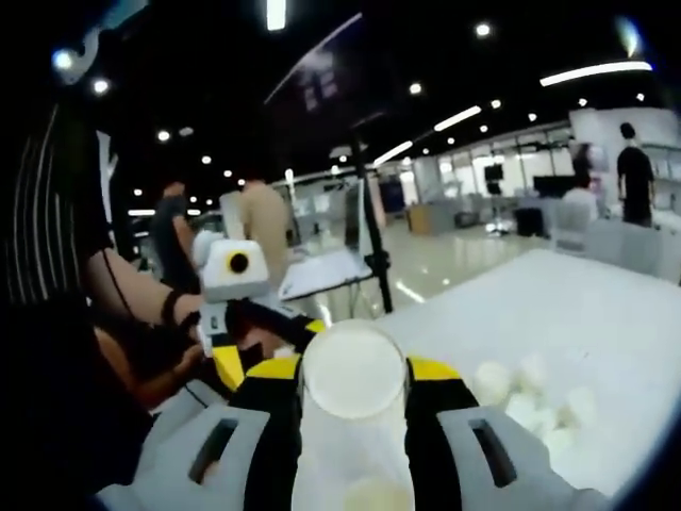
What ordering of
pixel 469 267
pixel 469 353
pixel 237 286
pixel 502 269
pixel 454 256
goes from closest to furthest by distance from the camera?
1. pixel 237 286
2. pixel 469 353
3. pixel 502 269
4. pixel 469 267
5. pixel 454 256

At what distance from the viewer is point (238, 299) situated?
0.225 metres

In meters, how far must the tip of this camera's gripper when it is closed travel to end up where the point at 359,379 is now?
0.027

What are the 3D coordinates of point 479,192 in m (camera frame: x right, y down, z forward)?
(2.942, -1.593, 4.505)

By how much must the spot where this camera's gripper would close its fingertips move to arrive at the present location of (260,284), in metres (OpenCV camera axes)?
(-0.116, -0.028, 0.110)

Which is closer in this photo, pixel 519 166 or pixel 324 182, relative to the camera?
pixel 519 166

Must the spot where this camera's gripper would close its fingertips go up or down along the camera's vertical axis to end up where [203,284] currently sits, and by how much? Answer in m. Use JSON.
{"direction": "up", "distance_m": 0.030}

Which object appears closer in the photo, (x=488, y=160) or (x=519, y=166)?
(x=519, y=166)

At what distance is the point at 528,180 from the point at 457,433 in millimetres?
5557

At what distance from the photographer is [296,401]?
7.1 cm

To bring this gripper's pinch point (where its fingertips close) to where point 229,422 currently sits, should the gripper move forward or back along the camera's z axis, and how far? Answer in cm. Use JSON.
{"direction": "back", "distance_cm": 7.9}

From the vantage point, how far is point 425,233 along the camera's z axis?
200.80 inches

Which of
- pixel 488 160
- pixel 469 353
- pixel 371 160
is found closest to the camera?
pixel 469 353

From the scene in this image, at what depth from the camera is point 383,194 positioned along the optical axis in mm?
5469

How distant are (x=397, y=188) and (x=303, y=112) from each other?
16.641ft

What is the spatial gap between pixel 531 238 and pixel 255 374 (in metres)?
4.921

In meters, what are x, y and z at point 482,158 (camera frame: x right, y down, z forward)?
(3.042, -2.407, 4.278)

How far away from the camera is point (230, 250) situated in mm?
211

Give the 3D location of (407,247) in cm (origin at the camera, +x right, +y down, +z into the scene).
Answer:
(113.9, -27.3, 468.0)

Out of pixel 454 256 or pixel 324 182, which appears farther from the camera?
pixel 324 182

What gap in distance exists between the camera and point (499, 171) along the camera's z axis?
3.613m

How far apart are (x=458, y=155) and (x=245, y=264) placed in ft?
18.531

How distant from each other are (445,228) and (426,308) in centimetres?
477.6

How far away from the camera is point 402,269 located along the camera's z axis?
140.69 inches

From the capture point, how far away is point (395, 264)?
12.615 ft

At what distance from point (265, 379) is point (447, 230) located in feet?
17.776

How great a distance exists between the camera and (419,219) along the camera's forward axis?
199.02 inches
